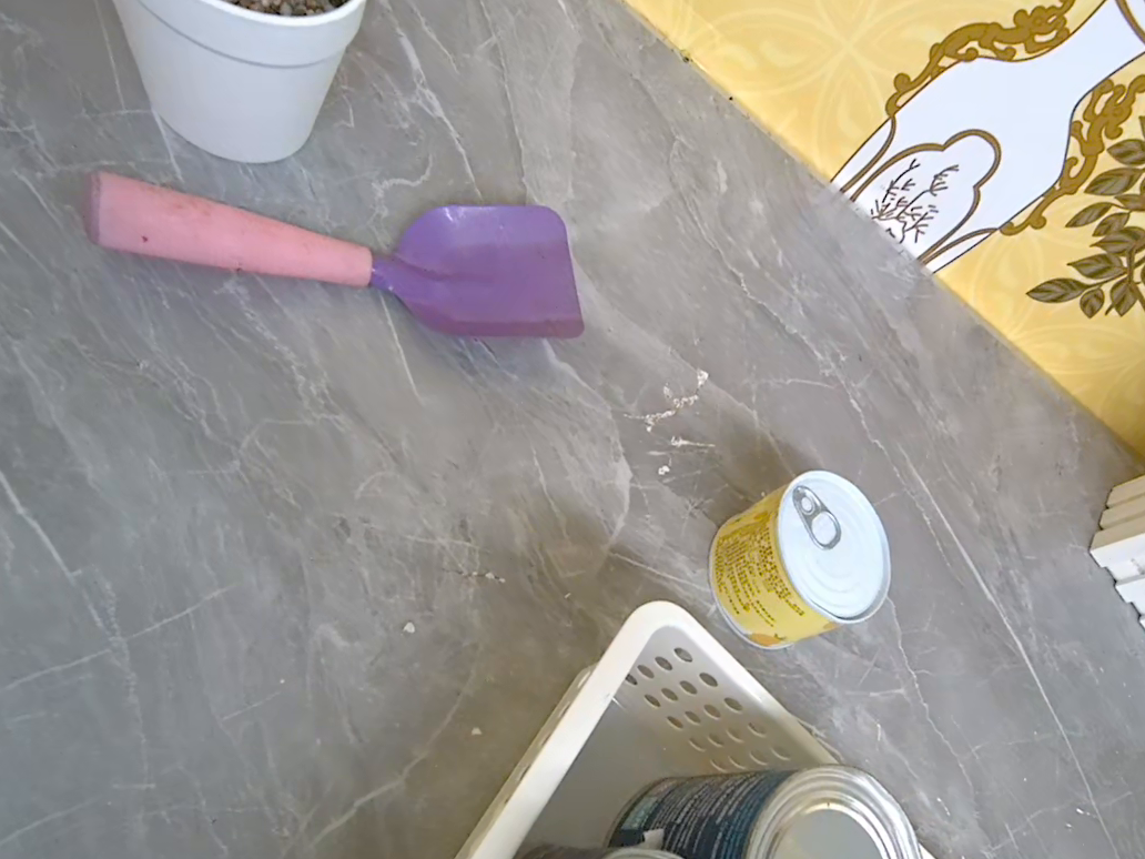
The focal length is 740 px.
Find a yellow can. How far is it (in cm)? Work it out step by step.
Location: (799, 562)
Opposite edges: (713, 587), (883, 530)
Apparent span = √((883 − 713)² + (587 − 530)²) = 179 px
Actual span ≈ 9.4 cm
Distance = focal length × actual span ÷ apparent span = 740 × 9.4 ÷ 179 = 38.9 cm
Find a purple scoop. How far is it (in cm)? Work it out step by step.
Location: (482, 265)
Opposite edges: (373, 271), (573, 271)
Apparent span = 573 − 373 = 200 px
Actual span ≈ 9.7 cm
Distance = focal length × actual span ÷ apparent span = 740 × 9.7 ÷ 200 = 35.9 cm
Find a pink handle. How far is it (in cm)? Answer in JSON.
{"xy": [141, 219], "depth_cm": 27.7}
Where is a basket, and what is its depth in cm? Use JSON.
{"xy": [666, 709], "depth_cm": 33.7}
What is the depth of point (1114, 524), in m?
0.63
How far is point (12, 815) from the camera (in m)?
0.24
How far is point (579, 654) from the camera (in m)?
0.35
